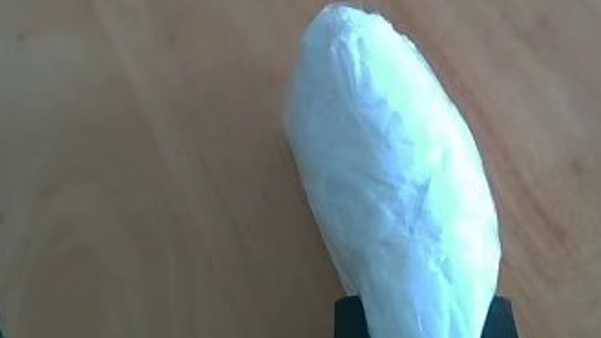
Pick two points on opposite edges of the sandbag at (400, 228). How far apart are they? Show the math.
Real size ≈ 4.1 cm
Edge pixels: (328, 249), (493, 202)
Size in the image = √((493 − 328)² + (249 − 202)²) = 172 px
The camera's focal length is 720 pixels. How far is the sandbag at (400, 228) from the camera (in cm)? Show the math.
Distance = focal length × real size ÷ size in the image = 720 × 4.1 ÷ 172 = 17.2 cm
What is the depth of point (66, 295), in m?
0.202
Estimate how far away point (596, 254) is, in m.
0.210
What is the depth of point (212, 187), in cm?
21.6
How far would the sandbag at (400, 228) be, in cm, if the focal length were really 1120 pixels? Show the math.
Distance = focal length × real size ÷ size in the image = 1120 × 4.1 ÷ 172 = 26.7 cm
